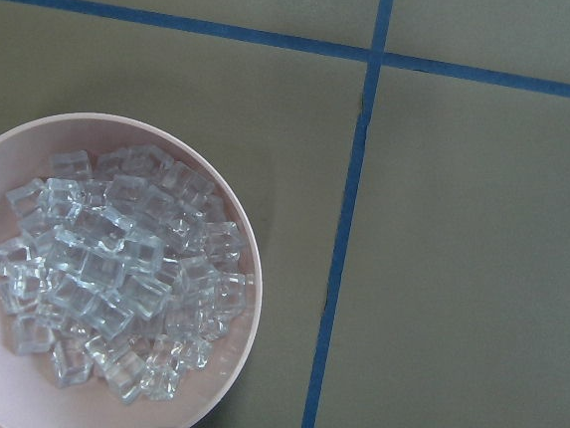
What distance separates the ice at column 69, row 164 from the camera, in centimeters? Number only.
31.2
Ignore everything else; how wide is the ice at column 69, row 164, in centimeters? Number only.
1.7
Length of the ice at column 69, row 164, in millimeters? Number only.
25
